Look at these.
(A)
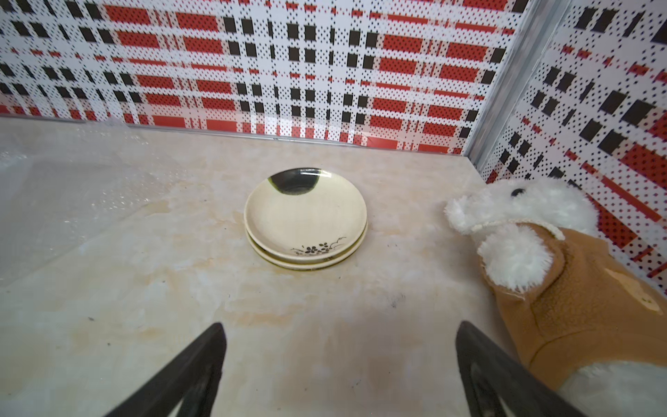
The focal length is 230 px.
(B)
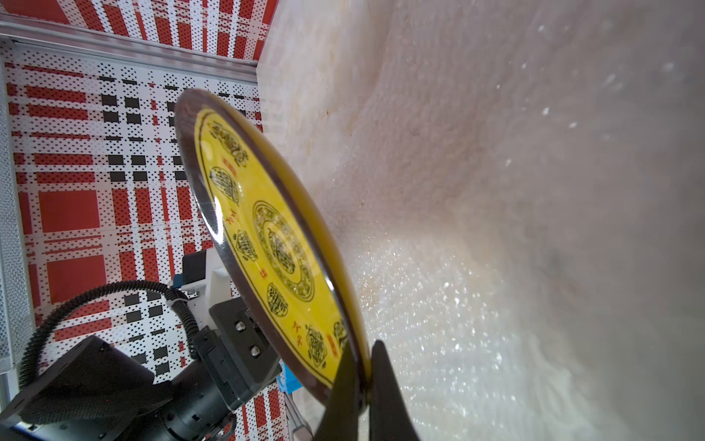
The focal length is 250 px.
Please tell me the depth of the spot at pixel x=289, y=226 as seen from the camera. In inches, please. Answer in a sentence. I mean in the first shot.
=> Looking through the camera, the spot at pixel x=289, y=226 is about 12.0 inches away.
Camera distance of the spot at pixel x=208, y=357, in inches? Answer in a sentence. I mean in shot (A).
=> Measured from the camera, the spot at pixel x=208, y=357 is 3.4 inches away.
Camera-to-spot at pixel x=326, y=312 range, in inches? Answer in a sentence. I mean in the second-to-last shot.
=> Seen from the camera, the spot at pixel x=326, y=312 lies at a depth of 9.3 inches.
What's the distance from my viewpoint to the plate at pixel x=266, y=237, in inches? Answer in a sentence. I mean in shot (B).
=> Along the camera's viewing axis, the plate at pixel x=266, y=237 is 5.8 inches out.
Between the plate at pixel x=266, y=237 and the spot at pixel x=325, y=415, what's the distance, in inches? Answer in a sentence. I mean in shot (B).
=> As the crow flies, the plate at pixel x=266, y=237 to the spot at pixel x=325, y=415 is 4.1 inches.
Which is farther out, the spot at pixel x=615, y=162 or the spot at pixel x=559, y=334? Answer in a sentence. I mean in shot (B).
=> Of the spot at pixel x=615, y=162 and the spot at pixel x=559, y=334, the more remote from the camera is the spot at pixel x=559, y=334.
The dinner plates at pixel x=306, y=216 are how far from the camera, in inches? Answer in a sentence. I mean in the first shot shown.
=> The dinner plates at pixel x=306, y=216 sit 12.6 inches from the camera.
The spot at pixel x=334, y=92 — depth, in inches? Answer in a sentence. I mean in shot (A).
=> Measured from the camera, the spot at pixel x=334, y=92 is 18.7 inches away.
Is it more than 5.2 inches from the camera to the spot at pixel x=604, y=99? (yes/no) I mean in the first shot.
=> yes
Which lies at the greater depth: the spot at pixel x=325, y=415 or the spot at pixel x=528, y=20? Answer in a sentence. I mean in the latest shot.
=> Checking the spot at pixel x=325, y=415 against the spot at pixel x=528, y=20, the farther from the camera turns out to be the spot at pixel x=528, y=20.
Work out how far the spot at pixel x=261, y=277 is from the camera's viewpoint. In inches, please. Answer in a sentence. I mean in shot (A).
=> The spot at pixel x=261, y=277 is at a depth of 10.2 inches.
